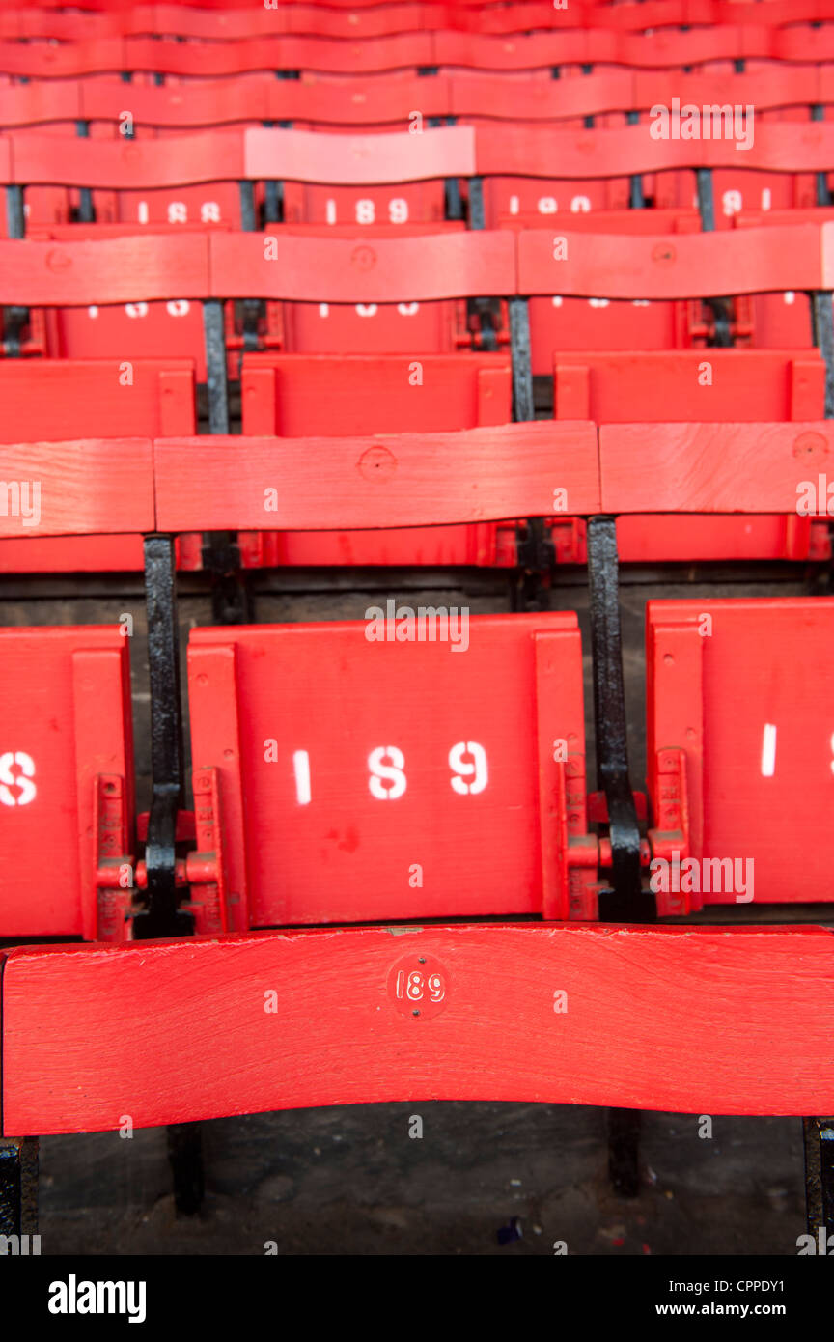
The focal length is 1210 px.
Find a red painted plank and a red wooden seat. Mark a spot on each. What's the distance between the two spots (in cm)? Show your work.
Red painted plank: at (373, 478), depth ≈ 124.7 cm
Red wooden seat: at (395, 768), depth ≈ 122.0 cm
Difference in the image plane ≈ 29.8 cm
Depth difference = 124.7 - 122.0 = 2.7 cm
Straight-line distance = sqrt(difference in the image plane^2 + depth difference^2) = sqrt(29.8^2 + 2.7^2) = 29.9 cm
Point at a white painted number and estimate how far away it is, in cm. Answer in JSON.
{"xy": [395, 771], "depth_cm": 122.0}
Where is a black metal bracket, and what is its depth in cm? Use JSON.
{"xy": [614, 796], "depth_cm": 119.0}
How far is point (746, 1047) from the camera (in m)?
0.79
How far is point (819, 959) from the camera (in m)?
0.80
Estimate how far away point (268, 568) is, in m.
1.58
